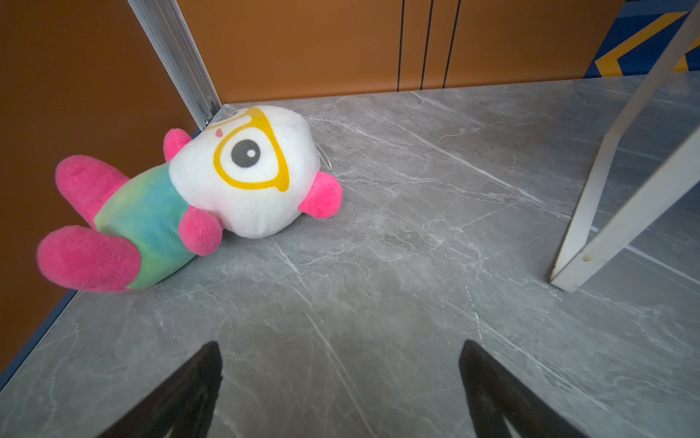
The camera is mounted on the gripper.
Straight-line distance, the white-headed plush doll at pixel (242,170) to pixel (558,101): 38.6 centimeters.
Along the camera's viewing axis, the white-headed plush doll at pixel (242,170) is 16.9 centimeters out.
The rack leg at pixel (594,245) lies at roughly 13.3 centimeters from the camera.
